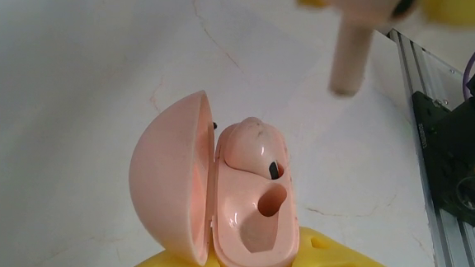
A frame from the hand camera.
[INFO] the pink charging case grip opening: 1.7 inches
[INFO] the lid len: 1.4 inches
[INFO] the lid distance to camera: 2.7 inches
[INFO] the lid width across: 0.7 inches
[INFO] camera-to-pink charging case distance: 2.5 inches
